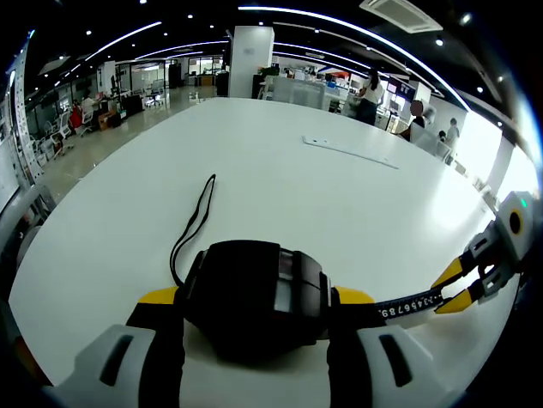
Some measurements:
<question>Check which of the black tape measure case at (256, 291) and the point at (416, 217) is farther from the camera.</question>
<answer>the point at (416, 217)</answer>
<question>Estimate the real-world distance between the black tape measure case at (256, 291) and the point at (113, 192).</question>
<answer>281 millimeters</answer>
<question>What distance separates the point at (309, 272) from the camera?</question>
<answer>80 millimeters</answer>
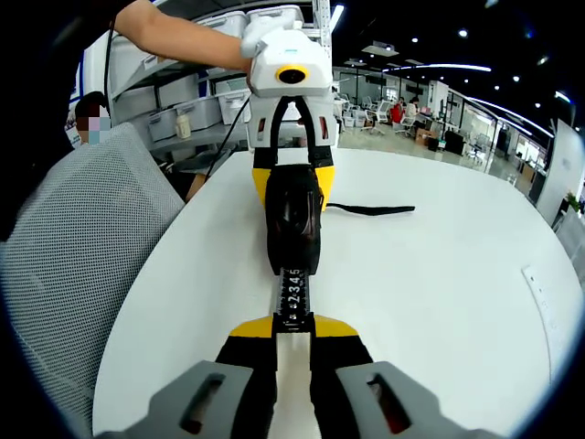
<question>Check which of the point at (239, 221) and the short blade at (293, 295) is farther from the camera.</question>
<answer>the point at (239, 221)</answer>
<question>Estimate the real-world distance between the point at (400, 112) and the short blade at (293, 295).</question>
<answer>4986 millimeters</answer>
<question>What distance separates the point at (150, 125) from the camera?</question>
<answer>1054 millimeters</answer>
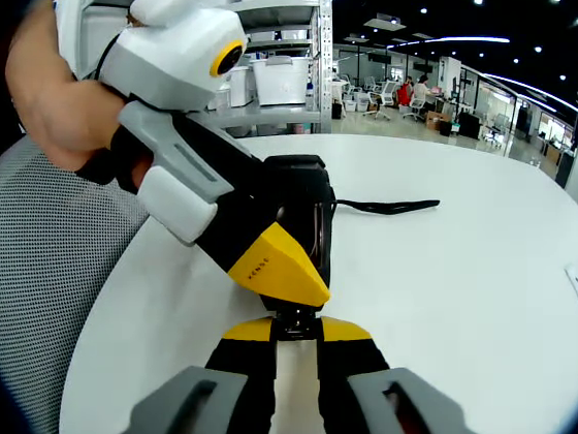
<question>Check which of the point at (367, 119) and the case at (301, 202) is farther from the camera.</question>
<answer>the point at (367, 119)</answer>
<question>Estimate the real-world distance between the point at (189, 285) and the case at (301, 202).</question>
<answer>117 millimeters</answer>
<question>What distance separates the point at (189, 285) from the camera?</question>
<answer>159 millimeters</answer>
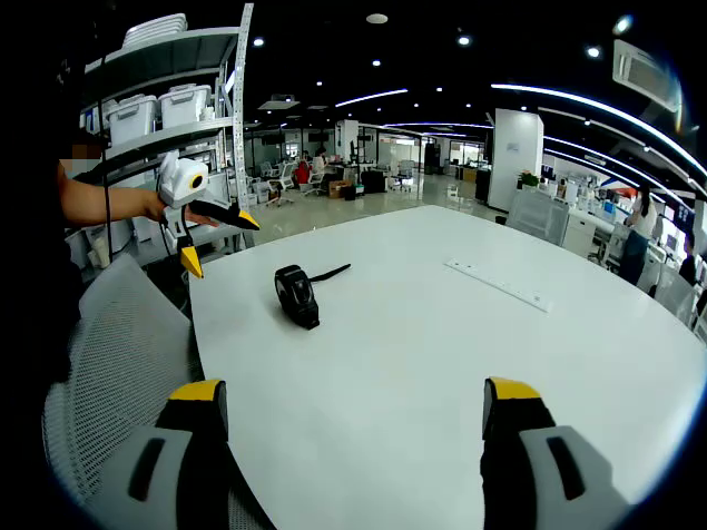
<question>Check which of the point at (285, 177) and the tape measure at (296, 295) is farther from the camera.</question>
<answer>the point at (285, 177)</answer>
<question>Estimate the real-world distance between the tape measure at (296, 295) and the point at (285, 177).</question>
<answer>4725 millimeters</answer>
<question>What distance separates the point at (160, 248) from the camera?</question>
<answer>844 millimeters</answer>
